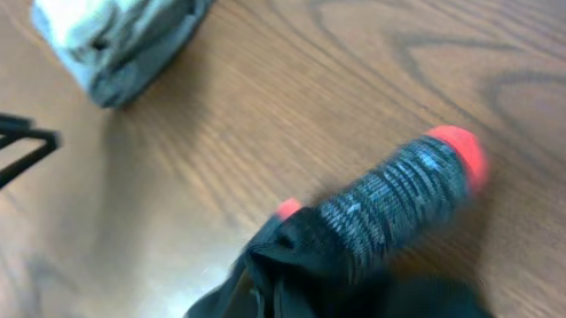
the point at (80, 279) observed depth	434 mm.
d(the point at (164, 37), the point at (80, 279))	311 mm.
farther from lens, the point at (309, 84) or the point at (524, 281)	The point at (309, 84).
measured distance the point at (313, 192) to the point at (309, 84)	116 mm.
